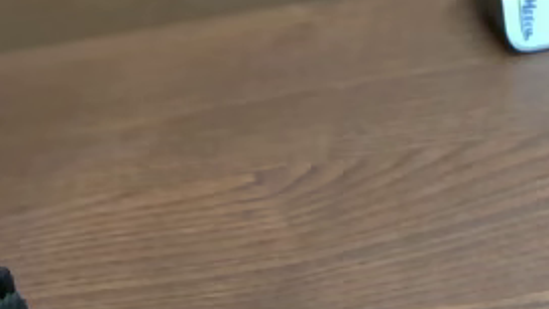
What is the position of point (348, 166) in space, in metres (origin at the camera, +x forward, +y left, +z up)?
(0.401, -0.045, -0.007)

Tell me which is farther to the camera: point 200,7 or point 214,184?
point 200,7

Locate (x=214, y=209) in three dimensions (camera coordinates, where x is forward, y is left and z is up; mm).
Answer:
(399, 34, -31)

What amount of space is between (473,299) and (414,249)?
4.3 cm

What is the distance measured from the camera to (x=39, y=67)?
24.45 inches

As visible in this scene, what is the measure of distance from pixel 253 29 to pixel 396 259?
1.043 ft

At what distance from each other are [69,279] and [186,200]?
0.077 metres

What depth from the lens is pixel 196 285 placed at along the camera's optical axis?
1.156ft

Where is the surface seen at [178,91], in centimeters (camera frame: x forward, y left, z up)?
(52.6, 7.4, 5.0)

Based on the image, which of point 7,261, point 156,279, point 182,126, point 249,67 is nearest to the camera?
point 156,279

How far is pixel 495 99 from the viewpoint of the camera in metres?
0.422

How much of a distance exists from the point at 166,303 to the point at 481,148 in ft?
0.646

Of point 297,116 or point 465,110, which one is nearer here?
point 465,110

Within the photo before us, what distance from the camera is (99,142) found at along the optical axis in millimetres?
489

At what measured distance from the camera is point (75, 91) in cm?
56.5

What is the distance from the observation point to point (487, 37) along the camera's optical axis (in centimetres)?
48.7

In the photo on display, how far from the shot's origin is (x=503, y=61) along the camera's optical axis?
0.456m

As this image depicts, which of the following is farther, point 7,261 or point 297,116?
point 297,116

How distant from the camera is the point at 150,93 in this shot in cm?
53.3

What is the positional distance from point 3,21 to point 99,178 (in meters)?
0.341

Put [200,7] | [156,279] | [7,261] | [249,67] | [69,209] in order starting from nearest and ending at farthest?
[156,279] → [7,261] → [69,209] → [249,67] → [200,7]

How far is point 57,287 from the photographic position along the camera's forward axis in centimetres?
37.7

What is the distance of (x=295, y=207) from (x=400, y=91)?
0.417 feet
